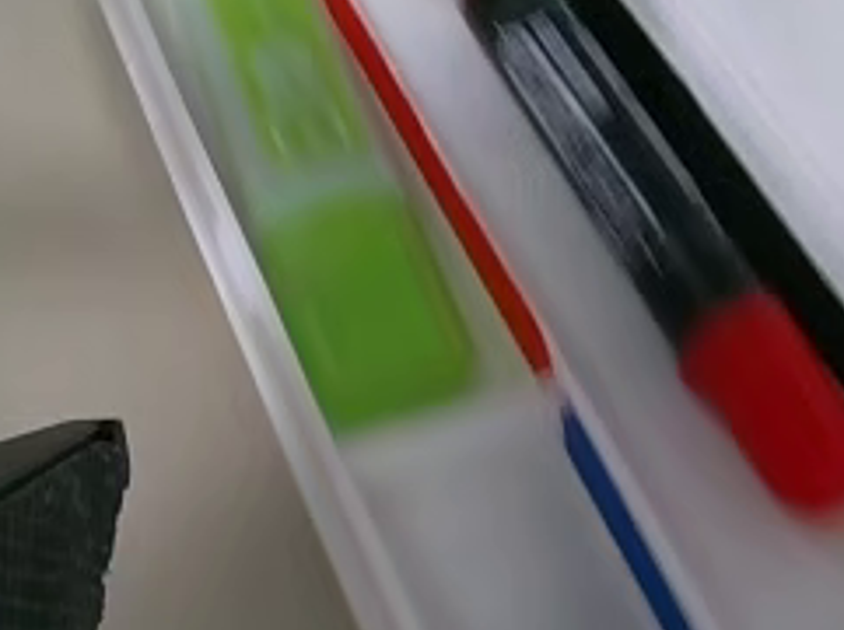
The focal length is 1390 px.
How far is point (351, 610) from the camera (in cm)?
20.0
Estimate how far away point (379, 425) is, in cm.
20.5
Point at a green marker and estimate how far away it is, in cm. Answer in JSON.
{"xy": [348, 264], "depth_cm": 21.5}
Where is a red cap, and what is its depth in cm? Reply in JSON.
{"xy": [744, 358], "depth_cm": 21.0}
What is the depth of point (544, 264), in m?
0.242
